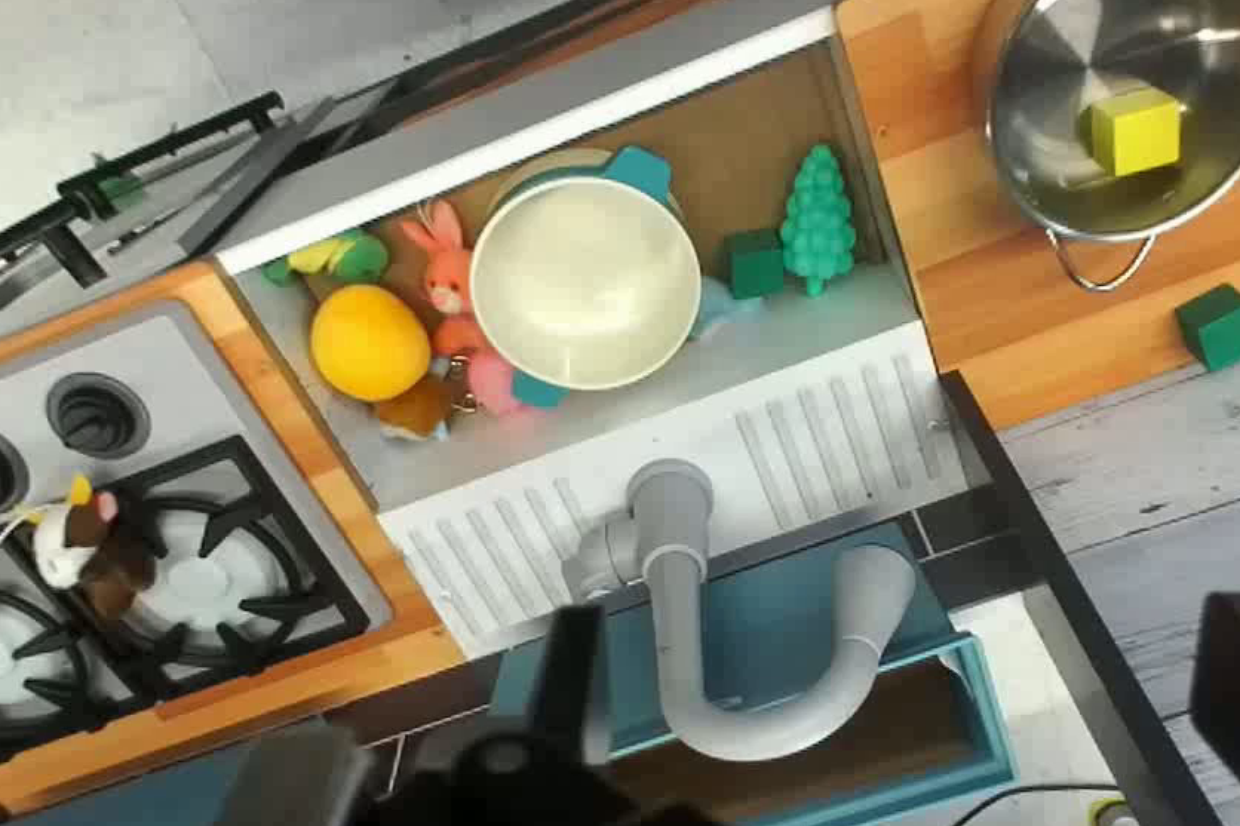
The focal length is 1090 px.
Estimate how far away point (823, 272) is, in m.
0.647
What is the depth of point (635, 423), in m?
0.605
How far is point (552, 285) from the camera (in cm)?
62.7
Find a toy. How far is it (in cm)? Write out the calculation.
Position in the image: (818, 230)
Endpoints: (804, 159), (826, 283)
Apparent size = √((826 − 804)² + (283 − 159)²) = 126 px
Actual size ≈ 7.1 cm
Distance from the camera = focal length × actual size ÷ apparent size = 1090 × 7.1 ÷ 126 = 61.4 cm
